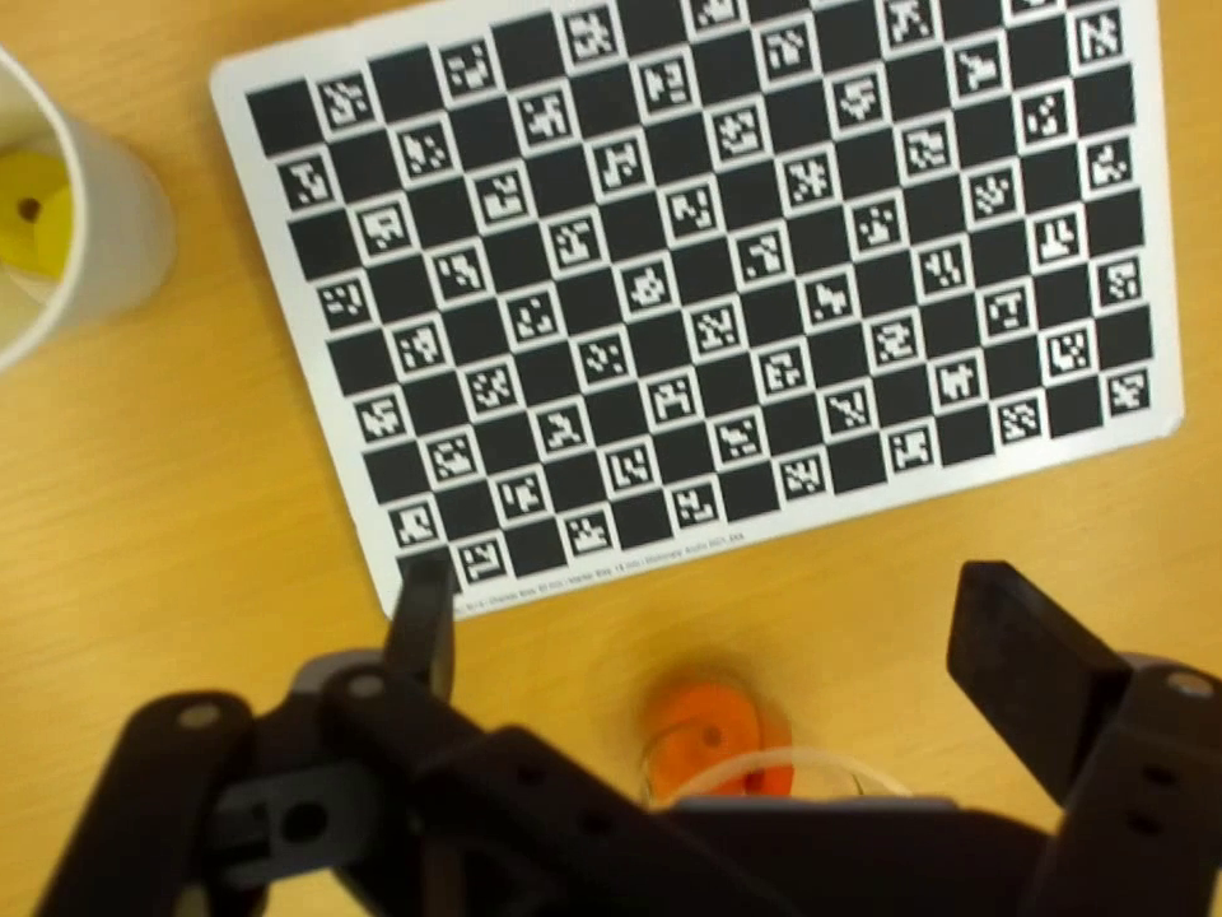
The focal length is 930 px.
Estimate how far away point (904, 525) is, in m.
0.350
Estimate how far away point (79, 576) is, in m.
0.345
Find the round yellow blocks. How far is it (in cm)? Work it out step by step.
Position in the image: (4, 217)
Opposite edges: (20, 150), (20, 270)
Apparent span = 270 - 150 = 120 px
Real span ≈ 3.7 cm
Distance from the camera = focal length · real span / apparent span = 930 · 3.7 / 120 = 28.7 cm
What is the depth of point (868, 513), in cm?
34.8
